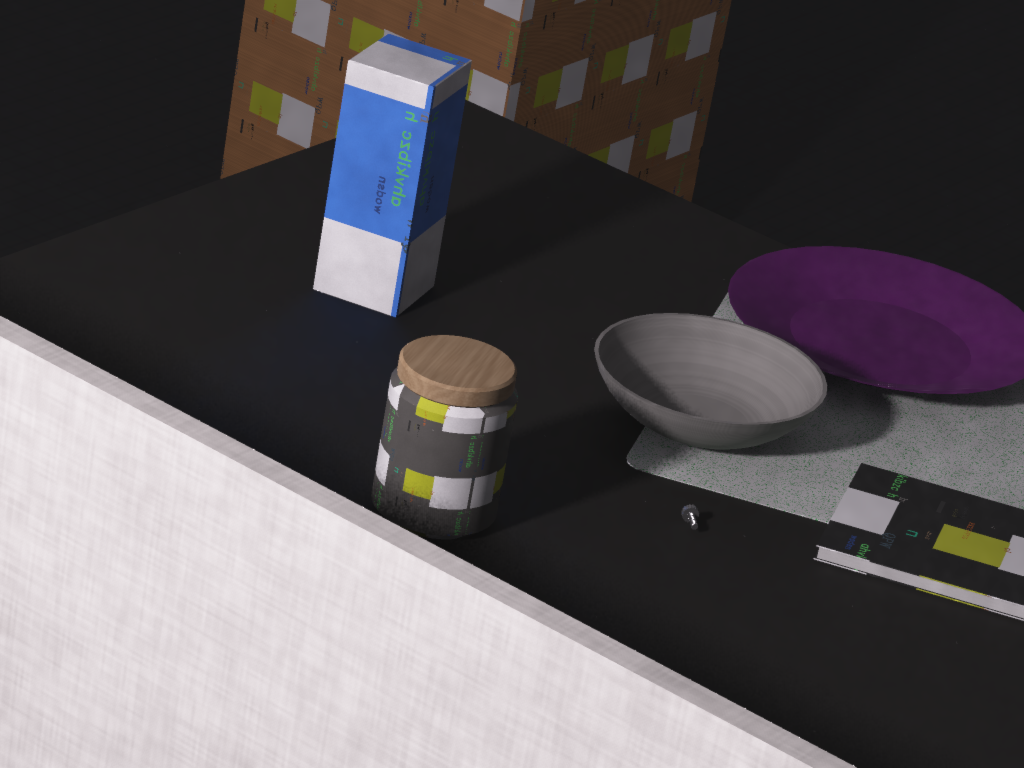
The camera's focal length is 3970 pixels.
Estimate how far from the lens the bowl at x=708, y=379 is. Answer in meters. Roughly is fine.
3.0 m

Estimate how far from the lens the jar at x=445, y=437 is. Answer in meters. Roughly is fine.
2.7 m

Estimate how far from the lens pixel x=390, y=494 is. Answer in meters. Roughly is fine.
2.7 m

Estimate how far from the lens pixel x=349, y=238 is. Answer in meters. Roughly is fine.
3.0 m

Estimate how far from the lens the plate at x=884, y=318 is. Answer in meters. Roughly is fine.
3.1 m

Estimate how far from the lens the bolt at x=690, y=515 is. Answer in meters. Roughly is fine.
2.8 m

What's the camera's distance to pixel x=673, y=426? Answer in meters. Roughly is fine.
2.8 m

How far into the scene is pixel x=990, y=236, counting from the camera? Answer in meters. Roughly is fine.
5.6 m

